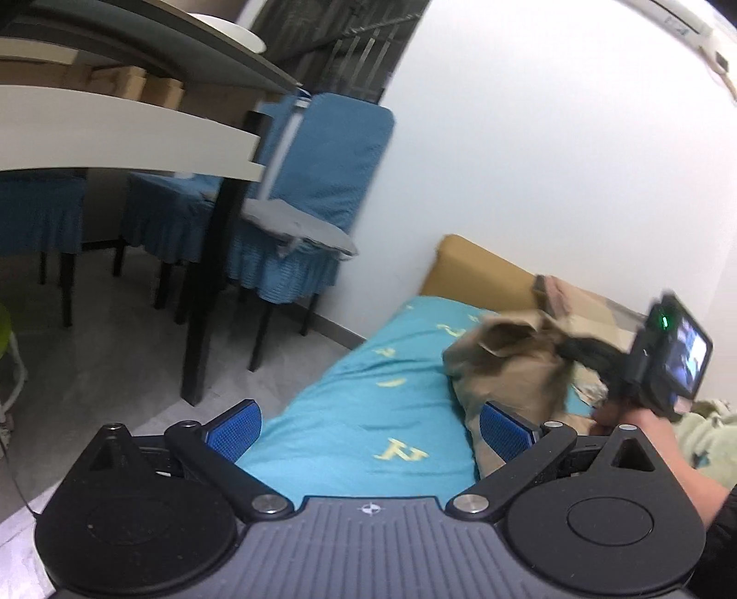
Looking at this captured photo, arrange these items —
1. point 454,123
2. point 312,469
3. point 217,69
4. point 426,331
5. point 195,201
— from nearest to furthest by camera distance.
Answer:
point 312,469 → point 217,69 → point 426,331 → point 195,201 → point 454,123

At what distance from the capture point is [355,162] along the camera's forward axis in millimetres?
1149

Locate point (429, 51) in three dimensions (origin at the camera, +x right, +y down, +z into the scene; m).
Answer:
(0.221, -1.020, 1.005)

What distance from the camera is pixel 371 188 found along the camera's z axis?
1.213m

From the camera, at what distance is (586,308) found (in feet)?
2.851

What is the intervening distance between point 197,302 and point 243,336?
49.4cm

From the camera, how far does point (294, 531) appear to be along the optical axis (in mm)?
51

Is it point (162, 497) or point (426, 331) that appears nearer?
point (162, 497)

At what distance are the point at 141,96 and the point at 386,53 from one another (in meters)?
1.172

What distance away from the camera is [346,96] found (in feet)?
3.668

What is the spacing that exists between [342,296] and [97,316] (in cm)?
92.9

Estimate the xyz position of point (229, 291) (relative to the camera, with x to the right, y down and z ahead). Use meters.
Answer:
(-0.614, -0.118, 1.395)

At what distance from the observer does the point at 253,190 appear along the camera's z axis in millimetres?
1256

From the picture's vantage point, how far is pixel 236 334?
1.153 m

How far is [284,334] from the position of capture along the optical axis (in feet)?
4.234

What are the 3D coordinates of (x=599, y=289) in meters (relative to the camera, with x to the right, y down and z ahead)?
(0.812, -0.104, 1.025)

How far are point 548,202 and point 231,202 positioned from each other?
993 mm

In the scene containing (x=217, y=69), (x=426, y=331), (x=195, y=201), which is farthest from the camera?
(x=195, y=201)

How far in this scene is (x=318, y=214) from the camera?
1.209m

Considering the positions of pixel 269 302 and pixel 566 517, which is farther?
pixel 269 302

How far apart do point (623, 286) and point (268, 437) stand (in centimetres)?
124.2

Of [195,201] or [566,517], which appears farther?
[195,201]

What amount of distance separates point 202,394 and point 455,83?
1.323m
